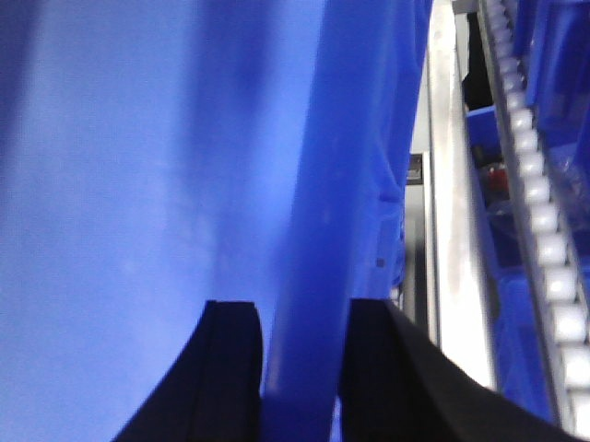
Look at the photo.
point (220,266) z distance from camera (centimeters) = 25.7
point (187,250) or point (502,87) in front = point (187,250)
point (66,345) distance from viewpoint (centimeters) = 26.7
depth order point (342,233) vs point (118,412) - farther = point (118,412)
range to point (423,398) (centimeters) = 7.2
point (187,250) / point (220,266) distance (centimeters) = 2.2
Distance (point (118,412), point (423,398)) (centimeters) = 23.3
